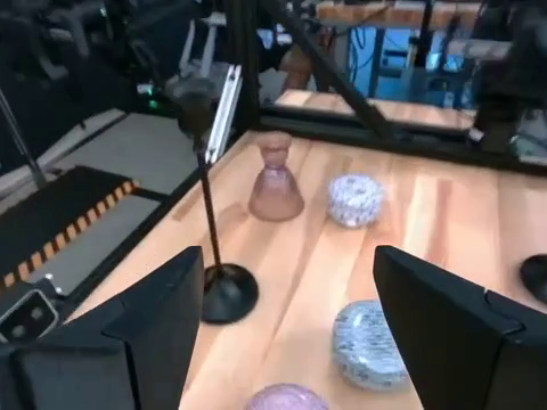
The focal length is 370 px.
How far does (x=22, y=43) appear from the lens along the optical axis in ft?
1.559

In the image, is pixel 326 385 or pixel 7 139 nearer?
pixel 326 385

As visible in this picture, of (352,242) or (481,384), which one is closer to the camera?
(481,384)

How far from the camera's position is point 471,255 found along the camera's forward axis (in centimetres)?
38.5

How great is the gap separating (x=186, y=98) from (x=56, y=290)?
9.21 inches

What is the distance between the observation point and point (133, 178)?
209.0 cm

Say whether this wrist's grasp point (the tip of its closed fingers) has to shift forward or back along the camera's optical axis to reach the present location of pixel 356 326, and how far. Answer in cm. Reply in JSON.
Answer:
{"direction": "forward", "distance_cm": 16.7}

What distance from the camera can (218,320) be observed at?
12.89 inches

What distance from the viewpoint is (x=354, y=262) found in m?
0.382

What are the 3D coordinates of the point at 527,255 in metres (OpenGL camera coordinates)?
(0.258, -0.052, -0.381)

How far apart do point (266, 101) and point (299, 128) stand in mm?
86

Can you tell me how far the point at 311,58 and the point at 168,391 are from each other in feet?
1.646

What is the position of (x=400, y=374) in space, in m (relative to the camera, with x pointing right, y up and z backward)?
(0.087, -0.116, -0.254)

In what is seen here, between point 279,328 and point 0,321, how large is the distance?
0.721ft

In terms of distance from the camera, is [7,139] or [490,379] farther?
[7,139]

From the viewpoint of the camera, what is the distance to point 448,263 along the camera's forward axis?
377 millimetres

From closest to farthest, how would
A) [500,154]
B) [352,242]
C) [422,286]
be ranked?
1. [422,286]
2. [352,242]
3. [500,154]

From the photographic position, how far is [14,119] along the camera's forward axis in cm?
203.4

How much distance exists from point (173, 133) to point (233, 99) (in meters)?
2.073

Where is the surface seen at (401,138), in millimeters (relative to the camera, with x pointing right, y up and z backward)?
(185, 97, -540)

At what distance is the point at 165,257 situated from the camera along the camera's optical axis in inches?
15.41

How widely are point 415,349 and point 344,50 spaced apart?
1559 millimetres

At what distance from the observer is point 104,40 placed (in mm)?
600

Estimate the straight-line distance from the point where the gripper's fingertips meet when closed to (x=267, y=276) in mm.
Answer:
266

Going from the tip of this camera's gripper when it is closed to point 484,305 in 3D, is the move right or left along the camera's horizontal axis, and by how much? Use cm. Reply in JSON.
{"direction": "right", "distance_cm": 3.3}

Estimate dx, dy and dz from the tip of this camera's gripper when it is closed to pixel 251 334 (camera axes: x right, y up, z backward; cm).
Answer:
(-2.7, -9.4, -21.0)

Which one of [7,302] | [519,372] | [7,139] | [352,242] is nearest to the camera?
[519,372]
